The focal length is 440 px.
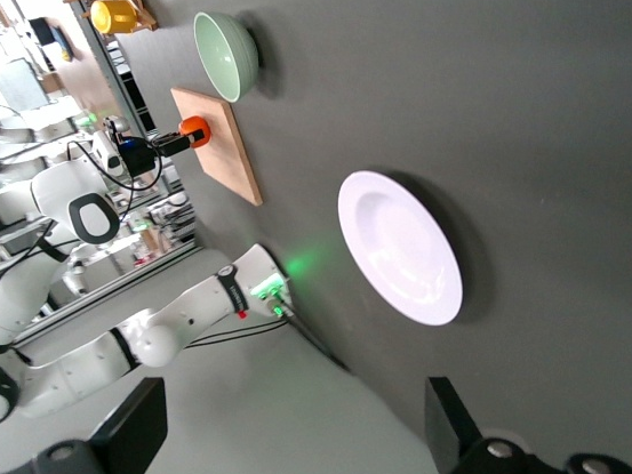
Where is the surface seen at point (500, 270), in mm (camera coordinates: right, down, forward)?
(195, 35, 467)

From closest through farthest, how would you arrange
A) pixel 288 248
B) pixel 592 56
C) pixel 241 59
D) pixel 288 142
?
pixel 592 56 → pixel 241 59 → pixel 288 142 → pixel 288 248

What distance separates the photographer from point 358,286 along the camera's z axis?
2.609 ft

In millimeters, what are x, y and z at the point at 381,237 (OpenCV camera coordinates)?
(90, 0, 616)

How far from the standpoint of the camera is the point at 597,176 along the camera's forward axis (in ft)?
1.08

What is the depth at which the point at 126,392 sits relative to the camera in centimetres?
119.8

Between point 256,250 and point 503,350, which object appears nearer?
point 503,350

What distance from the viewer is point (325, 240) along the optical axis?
809 mm

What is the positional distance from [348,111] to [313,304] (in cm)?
59.3

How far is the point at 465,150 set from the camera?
0.42m

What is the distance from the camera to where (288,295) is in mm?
1149

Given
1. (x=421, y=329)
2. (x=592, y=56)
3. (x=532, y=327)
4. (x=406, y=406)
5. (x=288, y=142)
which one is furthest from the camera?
(x=406, y=406)

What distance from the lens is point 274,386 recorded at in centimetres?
109.1

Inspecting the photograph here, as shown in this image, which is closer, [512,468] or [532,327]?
[512,468]

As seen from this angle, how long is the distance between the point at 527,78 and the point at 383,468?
78.8cm

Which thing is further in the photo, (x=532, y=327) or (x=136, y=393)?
(x=532, y=327)

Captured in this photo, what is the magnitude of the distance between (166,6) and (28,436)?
1127 millimetres

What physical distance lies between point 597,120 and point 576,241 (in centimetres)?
10.9

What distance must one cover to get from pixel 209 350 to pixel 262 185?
1.824ft

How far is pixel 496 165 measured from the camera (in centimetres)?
40.4

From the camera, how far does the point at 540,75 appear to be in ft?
1.08

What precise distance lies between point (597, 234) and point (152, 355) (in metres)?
0.93

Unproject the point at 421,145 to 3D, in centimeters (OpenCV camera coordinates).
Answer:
(11.3, -9.8, 47.5)
